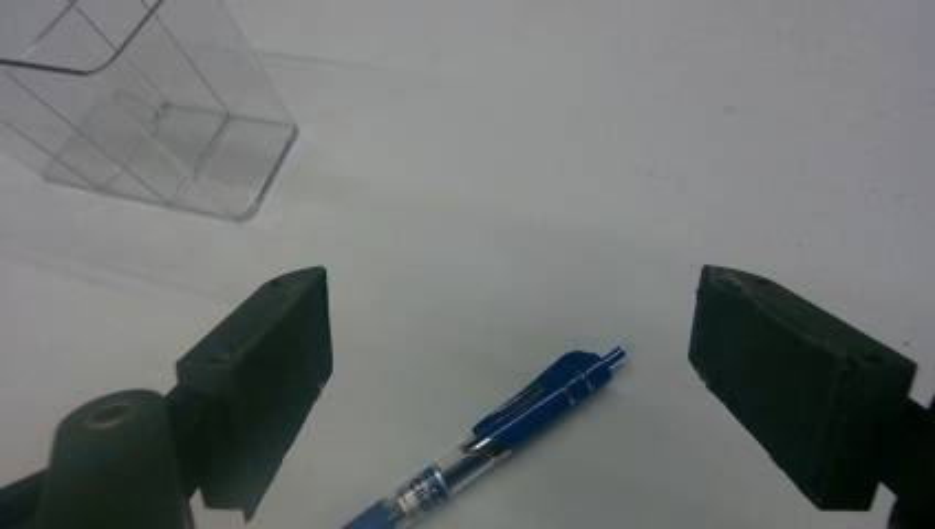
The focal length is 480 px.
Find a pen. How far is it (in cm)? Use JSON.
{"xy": [519, 430], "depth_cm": 15.6}
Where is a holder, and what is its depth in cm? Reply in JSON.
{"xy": [144, 109], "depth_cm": 15.7}
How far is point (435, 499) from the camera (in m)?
0.150
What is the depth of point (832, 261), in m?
0.178
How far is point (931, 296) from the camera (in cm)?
16.8
